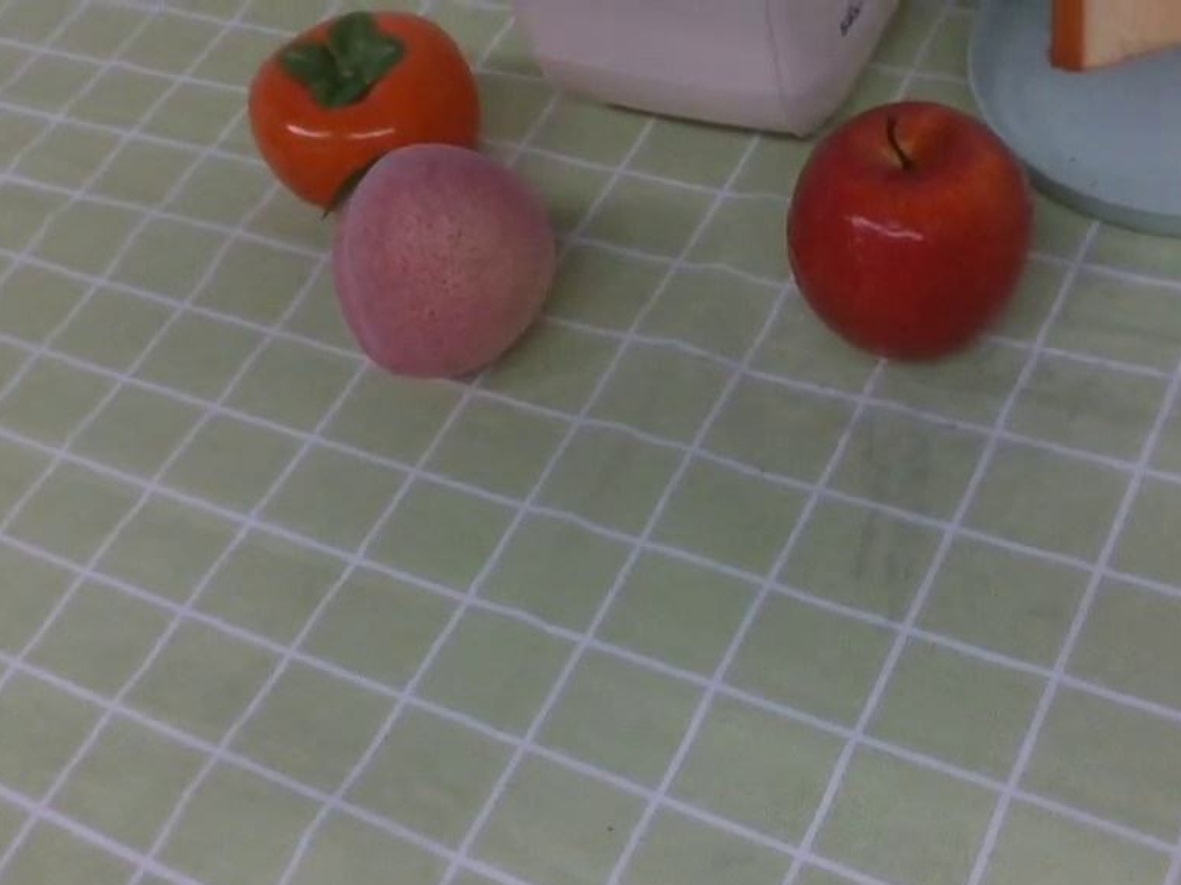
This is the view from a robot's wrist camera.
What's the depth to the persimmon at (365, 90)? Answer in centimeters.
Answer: About 54.3 cm
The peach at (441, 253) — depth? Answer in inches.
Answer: About 18.8 in
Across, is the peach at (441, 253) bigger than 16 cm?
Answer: No
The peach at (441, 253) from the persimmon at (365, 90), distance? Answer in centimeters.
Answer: About 11.0 cm
